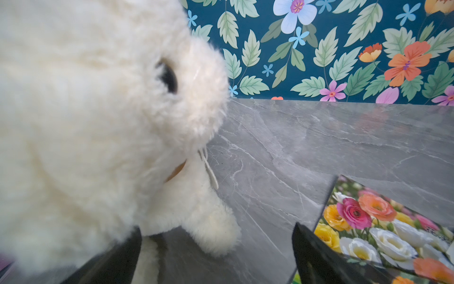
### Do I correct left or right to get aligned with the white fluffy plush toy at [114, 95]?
From what I can see, left.

